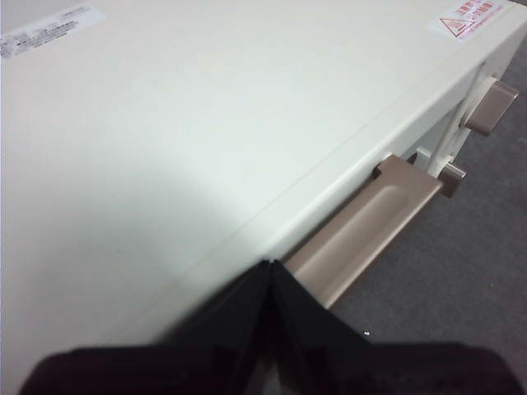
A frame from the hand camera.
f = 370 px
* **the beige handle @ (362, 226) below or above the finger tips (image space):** Above.
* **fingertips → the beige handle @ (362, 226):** 0.049 meters.
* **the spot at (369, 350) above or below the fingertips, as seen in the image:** Below.
